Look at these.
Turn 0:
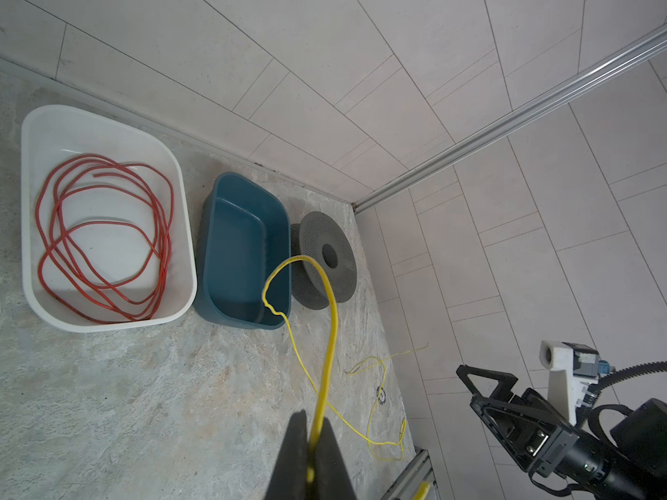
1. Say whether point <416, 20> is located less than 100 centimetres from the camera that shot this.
yes
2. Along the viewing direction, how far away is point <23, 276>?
Close to 21.6 centimetres.
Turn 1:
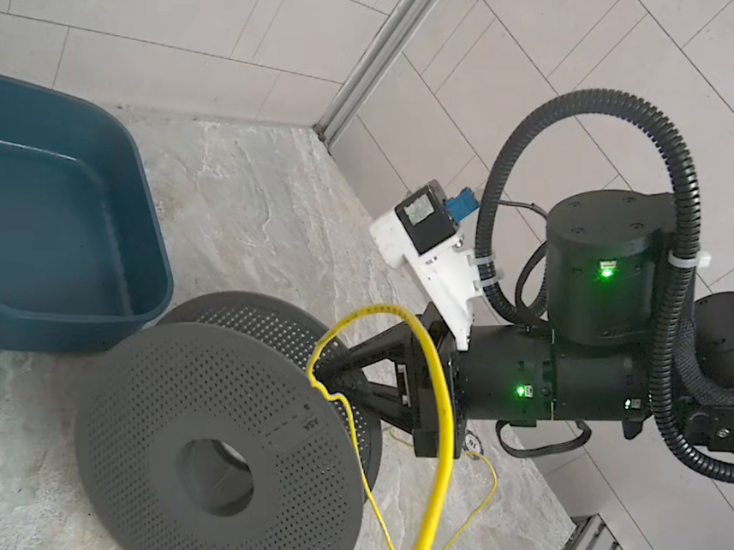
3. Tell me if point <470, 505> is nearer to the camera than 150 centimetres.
yes
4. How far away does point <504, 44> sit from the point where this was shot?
About 84.9 centimetres from the camera.
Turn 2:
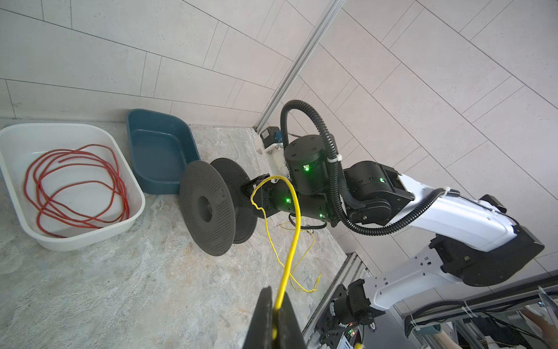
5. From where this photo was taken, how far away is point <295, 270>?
Around 60.5 centimetres.
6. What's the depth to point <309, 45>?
It's roughly 79.2 centimetres from the lens.
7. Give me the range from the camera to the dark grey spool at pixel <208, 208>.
The camera is 43.1 centimetres from the dark grey spool at pixel <208, 208>.
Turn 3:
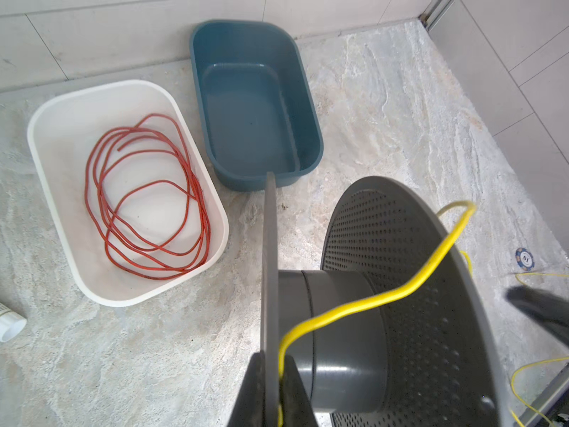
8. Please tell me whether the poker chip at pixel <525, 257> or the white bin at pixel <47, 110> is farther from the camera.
The poker chip is farther.
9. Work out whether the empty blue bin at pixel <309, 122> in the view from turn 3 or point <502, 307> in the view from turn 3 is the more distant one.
Point <502, 307> in the view from turn 3 sits farther back.
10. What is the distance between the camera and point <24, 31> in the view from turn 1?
Around 59.7 centimetres.
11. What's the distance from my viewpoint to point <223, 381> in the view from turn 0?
39.7 centimetres.
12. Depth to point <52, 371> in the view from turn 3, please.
Its depth is about 23.7 centimetres.
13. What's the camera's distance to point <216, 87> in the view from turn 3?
40.0 centimetres from the camera.
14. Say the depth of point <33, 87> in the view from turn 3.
Roughly 33.7 centimetres.
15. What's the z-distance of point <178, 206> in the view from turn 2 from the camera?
That's 50.8 centimetres.
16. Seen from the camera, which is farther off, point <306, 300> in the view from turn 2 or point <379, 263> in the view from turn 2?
That would be point <379, 263> in the view from turn 2.
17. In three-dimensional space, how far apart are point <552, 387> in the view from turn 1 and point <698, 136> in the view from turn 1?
Roughly 53.8 centimetres in a straight line.
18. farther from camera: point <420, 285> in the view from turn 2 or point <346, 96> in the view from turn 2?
Point <346, 96> in the view from turn 2 is further away.
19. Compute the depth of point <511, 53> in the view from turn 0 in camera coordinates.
58.7 centimetres or so.
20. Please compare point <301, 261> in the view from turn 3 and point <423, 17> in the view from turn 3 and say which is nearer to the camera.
Should be point <301, 261> in the view from turn 3.
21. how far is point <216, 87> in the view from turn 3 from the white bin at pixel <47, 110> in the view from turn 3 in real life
Roughly 22.7 centimetres.
